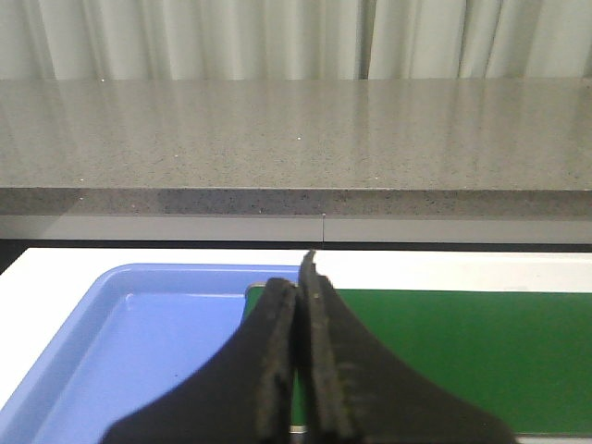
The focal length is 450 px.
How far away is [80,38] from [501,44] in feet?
3.40

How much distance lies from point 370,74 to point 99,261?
2.634 feet

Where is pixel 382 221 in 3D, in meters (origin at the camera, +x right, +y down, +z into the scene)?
(0.113, 0.027, 0.600)

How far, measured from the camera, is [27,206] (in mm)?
613

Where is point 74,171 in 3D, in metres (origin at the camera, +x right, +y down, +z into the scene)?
(-0.313, -0.042, 0.644)

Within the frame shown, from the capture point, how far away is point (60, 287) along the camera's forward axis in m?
0.56

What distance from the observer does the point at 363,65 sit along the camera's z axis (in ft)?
3.79

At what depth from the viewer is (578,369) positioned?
34.5 centimetres

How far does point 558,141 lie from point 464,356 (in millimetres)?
494

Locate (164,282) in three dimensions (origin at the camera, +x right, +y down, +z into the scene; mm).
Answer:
(-156, 96, 536)

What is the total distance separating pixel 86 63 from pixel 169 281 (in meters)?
0.88

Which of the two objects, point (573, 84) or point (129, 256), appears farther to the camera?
point (573, 84)

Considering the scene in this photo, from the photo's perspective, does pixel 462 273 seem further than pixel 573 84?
No

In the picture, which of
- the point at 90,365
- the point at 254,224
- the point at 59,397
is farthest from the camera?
the point at 254,224

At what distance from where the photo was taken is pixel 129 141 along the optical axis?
29.81 inches

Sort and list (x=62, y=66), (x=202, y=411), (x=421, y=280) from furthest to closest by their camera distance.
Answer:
(x=62, y=66) > (x=421, y=280) > (x=202, y=411)

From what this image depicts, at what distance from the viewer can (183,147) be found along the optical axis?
28.56 inches

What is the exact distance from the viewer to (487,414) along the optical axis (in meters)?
0.06

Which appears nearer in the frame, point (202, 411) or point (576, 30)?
point (202, 411)

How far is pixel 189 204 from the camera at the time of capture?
0.60 m

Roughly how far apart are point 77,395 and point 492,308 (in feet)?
1.26

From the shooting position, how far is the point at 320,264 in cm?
59.8

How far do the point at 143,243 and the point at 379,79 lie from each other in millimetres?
761
